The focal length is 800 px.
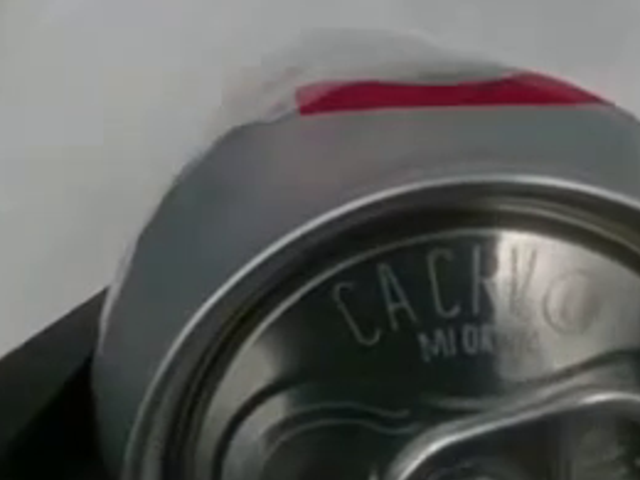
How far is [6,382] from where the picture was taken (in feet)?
0.243

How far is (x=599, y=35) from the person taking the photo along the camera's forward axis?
0.240 metres

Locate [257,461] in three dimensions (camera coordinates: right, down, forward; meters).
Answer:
(-0.004, 0.016, 0.058)

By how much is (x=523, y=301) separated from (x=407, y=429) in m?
0.012

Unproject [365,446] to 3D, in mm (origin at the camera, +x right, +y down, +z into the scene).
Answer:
(3, 14, 57)

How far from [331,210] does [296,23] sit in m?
0.195

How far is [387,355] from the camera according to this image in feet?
0.186

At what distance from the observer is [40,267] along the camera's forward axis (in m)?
0.236

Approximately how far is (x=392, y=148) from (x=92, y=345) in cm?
4.1

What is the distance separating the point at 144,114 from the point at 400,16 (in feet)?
0.273

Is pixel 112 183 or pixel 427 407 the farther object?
pixel 112 183

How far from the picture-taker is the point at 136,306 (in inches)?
2.63

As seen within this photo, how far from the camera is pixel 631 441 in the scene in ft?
0.191

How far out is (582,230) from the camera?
5.6 cm

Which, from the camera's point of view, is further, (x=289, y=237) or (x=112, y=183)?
(x=112, y=183)

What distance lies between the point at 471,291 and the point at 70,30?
213 millimetres

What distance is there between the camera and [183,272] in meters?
0.063

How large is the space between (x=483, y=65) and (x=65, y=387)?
0.193 meters

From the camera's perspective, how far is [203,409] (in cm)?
5.8

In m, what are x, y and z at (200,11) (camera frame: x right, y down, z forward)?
(-0.036, -0.070, 0.240)
